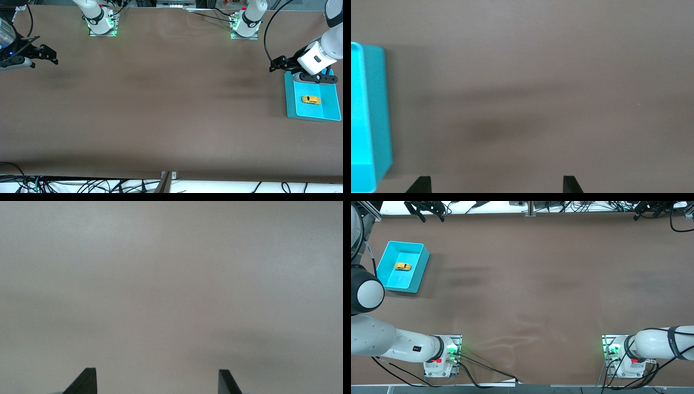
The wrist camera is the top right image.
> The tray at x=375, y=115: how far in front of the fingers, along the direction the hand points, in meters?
Roughly 0.308 m.
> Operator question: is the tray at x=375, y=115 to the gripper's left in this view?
Yes.
